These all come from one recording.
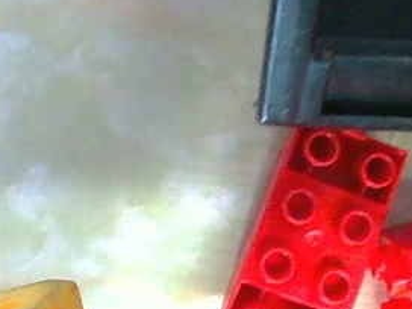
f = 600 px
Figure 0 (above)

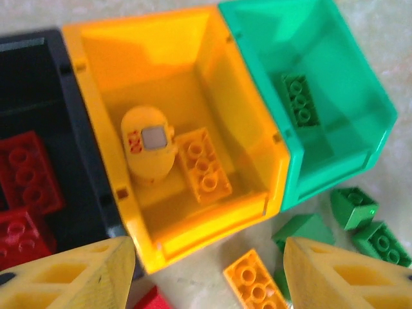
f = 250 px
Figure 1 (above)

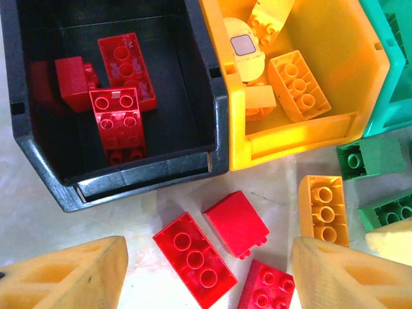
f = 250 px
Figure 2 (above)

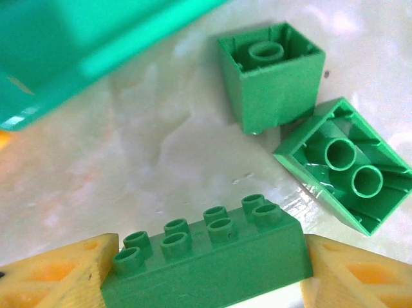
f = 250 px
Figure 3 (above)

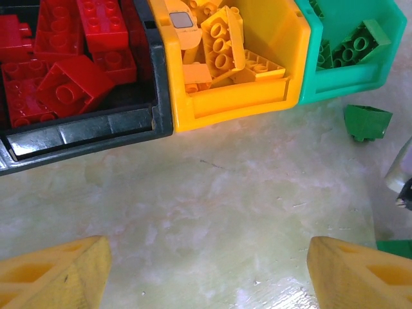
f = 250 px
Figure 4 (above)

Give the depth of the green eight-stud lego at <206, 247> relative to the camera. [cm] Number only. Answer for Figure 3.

7.4

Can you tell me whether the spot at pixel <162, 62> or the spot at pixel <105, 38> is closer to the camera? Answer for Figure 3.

spot at pixel <105, 38>

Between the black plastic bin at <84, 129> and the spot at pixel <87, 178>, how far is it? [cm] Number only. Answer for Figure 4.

4.6

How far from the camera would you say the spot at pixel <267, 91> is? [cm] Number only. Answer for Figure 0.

13.7

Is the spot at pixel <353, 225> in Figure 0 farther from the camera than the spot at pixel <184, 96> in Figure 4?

nope

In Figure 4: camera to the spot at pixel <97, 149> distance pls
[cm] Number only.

17.8

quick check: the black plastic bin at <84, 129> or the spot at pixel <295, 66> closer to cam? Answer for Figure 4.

black plastic bin at <84, 129>

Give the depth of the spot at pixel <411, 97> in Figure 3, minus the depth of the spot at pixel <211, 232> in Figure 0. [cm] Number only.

-5.5

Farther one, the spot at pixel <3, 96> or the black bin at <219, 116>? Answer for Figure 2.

spot at pixel <3, 96>

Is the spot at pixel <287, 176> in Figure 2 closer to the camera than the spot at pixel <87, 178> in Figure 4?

nope

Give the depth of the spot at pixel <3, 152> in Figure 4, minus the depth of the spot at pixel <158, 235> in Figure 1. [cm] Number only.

-3.5

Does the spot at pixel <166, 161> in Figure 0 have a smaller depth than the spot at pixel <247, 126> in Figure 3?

nope

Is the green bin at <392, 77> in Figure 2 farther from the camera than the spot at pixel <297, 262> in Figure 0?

yep

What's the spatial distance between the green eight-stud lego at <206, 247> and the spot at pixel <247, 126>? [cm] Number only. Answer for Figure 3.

5.1

